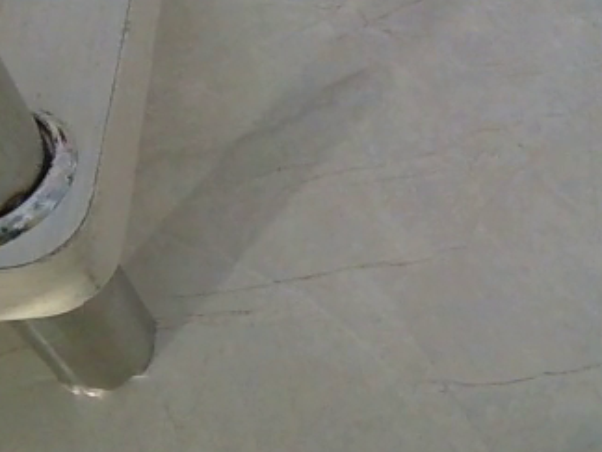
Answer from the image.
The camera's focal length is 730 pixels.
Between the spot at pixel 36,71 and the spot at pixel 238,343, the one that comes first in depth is the spot at pixel 36,71.
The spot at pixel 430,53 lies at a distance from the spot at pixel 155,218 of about 97 millimeters.
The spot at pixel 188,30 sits 241 millimeters from the camera.
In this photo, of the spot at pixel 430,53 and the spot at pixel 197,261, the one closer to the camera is the spot at pixel 197,261.
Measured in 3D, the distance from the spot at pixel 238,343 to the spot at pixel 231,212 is 38 millimeters.
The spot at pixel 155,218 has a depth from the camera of 198 millimeters.
